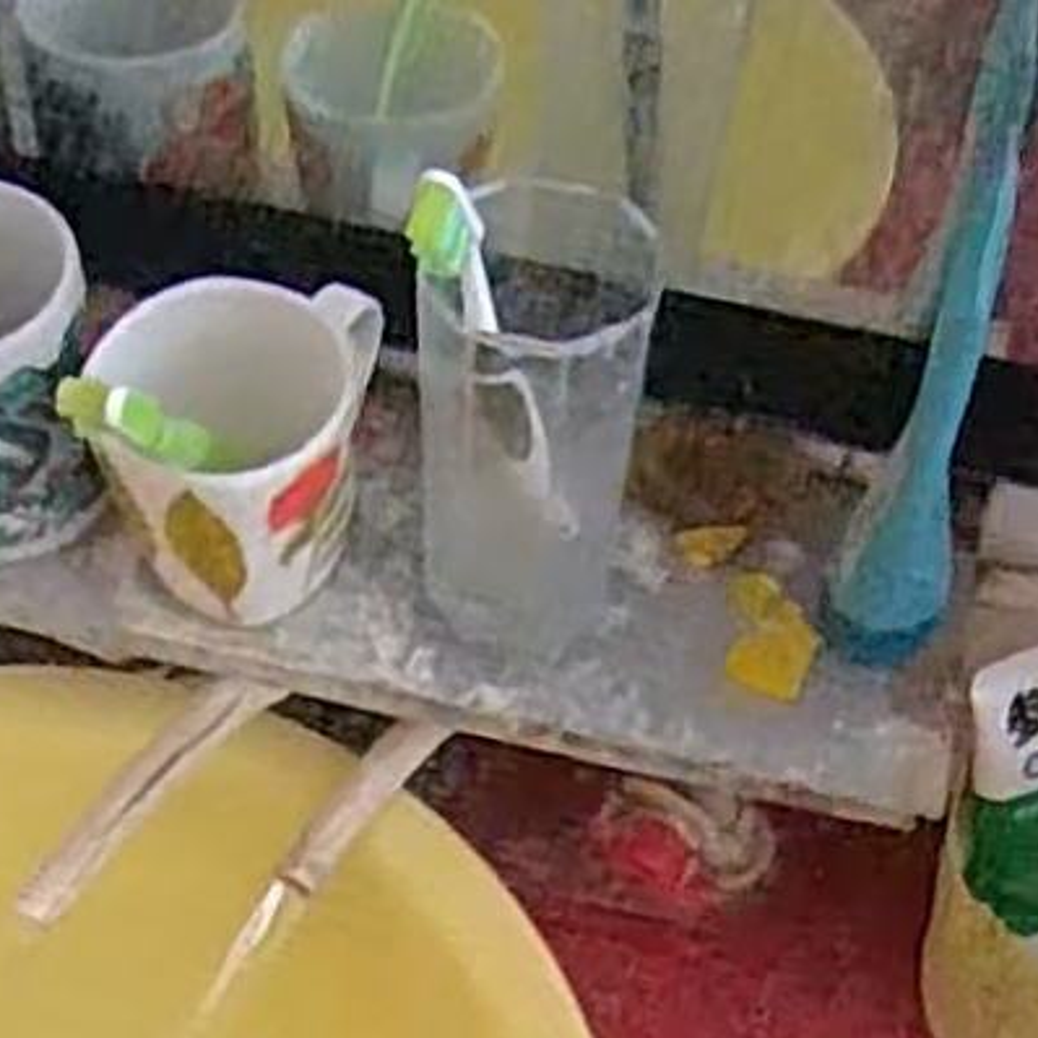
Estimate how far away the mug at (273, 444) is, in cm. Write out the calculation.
Edge pixels: (231, 276), (233, 625)
Physical span ≈ 10.7 cm
Apparent span = √((233 - 231)² + (625 - 276)²) = 349 px
Focal length ≈ 1760 px
Distance from the camera = focal length · physical span / apparent span = 1760 · 10.7 / 349 = 54.0 cm
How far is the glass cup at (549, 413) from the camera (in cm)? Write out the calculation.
Edge pixels: (550, 179), (475, 643)
Physical span ≈ 13.6 cm
Apparent span = √((550 - 475)² + (643 - 179)²) = 470 px
Distance from the camera = focal length · physical span / apparent span = 1760 · 13.6 / 470 = 50.9 cm
